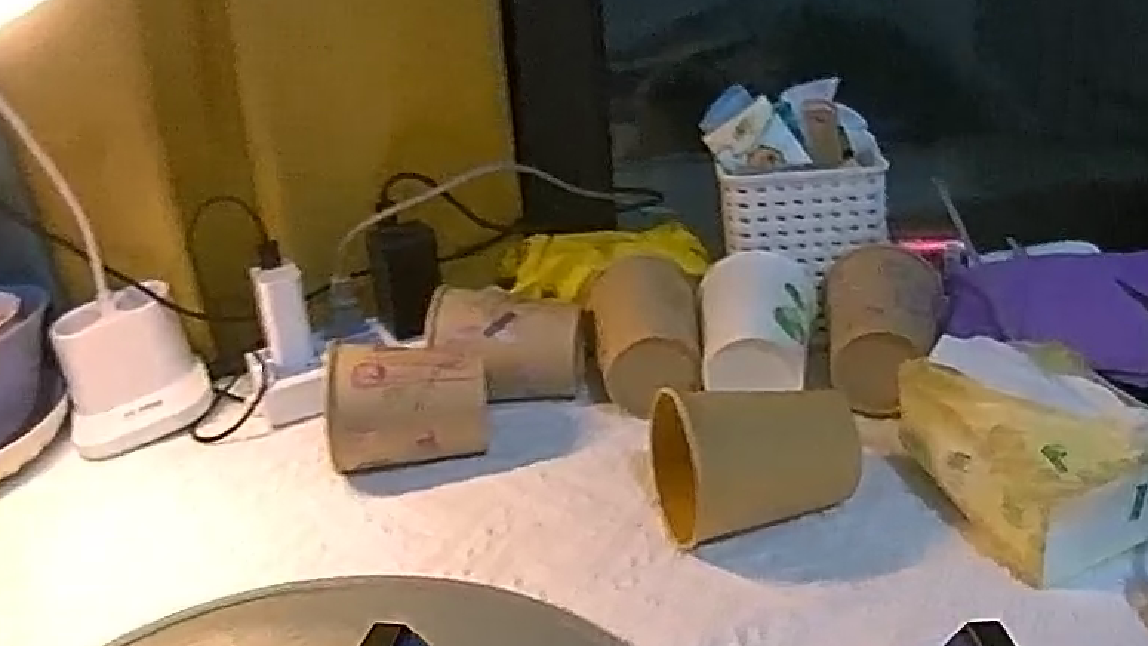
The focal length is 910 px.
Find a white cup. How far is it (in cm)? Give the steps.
Pixel: (759, 302)
Opposite edges: (702, 320), (813, 320)
Apparent size = 813 - 702 = 111 px
True size ~ 6.1 cm
Depth = focal length * true size / apparent size = 910 * 6.1 / 111 = 50.0 cm
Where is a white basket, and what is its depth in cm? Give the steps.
Pixel: (809, 215)
Opposite edges: (723, 226), (886, 220)
Apparent size = sqrt((886 - 723)**2 + (226 - 220)**2) = 163 px
True size ~ 9.7 cm
Depth = focal length * true size / apparent size = 910 * 9.7 / 163 = 54.2 cm
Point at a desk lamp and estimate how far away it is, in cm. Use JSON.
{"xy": [134, 383], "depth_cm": 52.3}
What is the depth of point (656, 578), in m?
0.379
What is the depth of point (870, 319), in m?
0.471
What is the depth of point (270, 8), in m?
0.481
